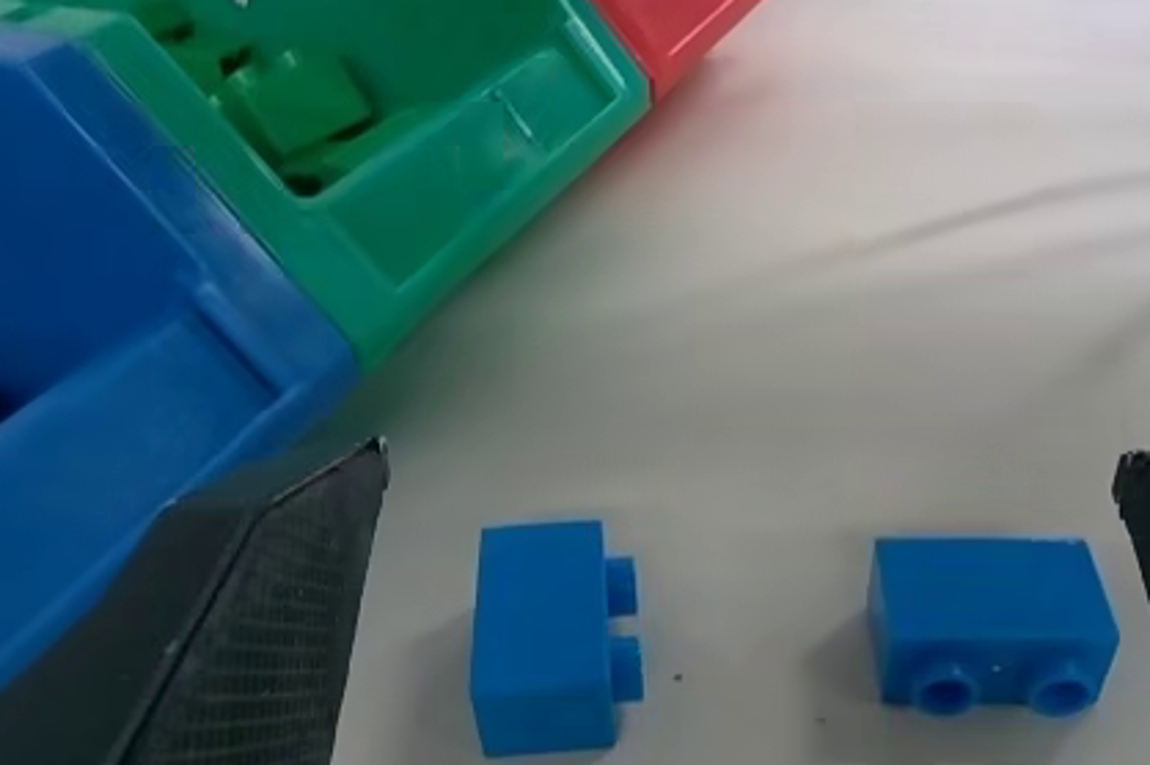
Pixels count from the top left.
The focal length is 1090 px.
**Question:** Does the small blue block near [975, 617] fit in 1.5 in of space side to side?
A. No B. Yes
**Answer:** B.

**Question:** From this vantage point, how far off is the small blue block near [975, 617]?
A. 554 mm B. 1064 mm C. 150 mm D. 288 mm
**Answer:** C.

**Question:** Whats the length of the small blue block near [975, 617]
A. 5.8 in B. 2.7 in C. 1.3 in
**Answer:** C.

